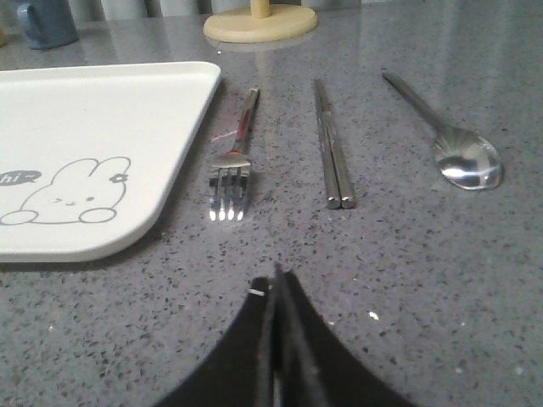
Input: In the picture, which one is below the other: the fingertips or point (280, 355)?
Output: Point (280, 355) appears below the fingertips in the picture.
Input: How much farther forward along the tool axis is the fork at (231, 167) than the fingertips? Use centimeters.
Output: Roughly 13.8cm ahead of the tips.
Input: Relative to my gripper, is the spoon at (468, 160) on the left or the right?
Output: Going by the photo, right.
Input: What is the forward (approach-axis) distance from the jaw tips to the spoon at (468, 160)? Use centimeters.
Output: 13.8cm.
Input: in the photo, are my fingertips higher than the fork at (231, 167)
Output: No.
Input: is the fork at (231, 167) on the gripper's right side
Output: No
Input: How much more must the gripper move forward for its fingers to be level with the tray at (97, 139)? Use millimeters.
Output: Around 206mm forward.
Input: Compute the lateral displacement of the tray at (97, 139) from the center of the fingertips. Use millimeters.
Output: That's 132mm to the left.
